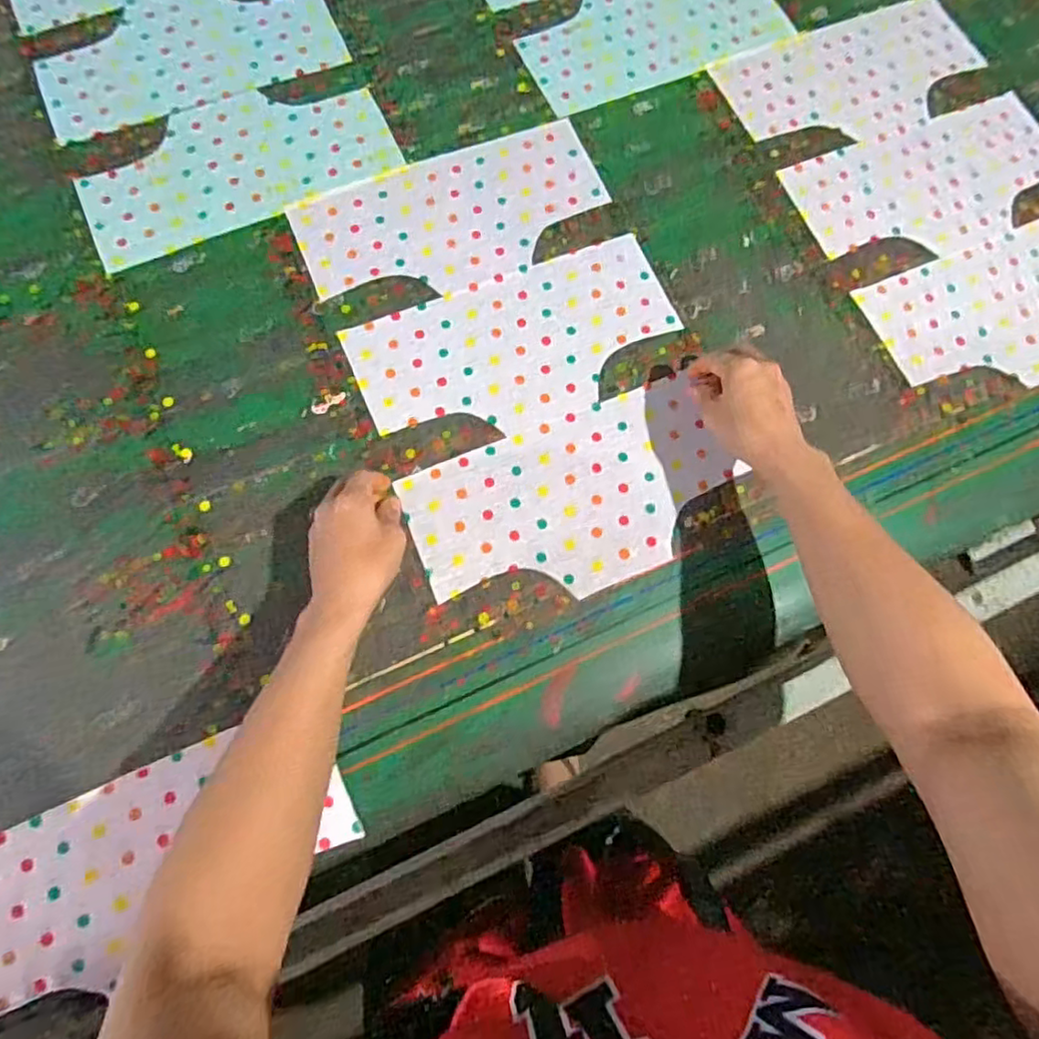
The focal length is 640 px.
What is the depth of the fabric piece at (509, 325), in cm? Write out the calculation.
Endpoints: (365, 403), (668, 301)
Actual size ≈ 31.8 cm
Size in the image = √((668 - 365)² + (403 - 301)²) = 320 px
Depth = focal length · actual size / size in the image = 640 · 31.8 / 320 = 63.6 cm
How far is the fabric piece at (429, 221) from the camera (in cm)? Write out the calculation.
Endpoints: (307, 271), (596, 172)
Actual size ≈ 32.2 cm
Size in the image = √((596 - 307)² + (271 - 172)²) = 305 px
Depth = focal length · actual size / size in the image = 640 · 32.2 / 305 = 67.6 cm
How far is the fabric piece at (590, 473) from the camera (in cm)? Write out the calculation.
Endpoints: (429, 586), (744, 466)
Actual size ≈ 31.5 cm
Size in the image = √((744 - 429)² + (586 - 466)²) = 337 px
Depth = focal length · actual size / size in the image = 640 · 31.5 / 337 = 59.8 cm
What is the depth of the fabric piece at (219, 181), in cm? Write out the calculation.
Endpoints: (85, 216), (380, 109)
Actual size ≈ 33.6 cm
Size in the image = √((380 - 85)² + (216 - 109)²) = 314 px
Depth = focal length · actual size / size in the image = 640 · 33.6 / 314 = 68.5 cm
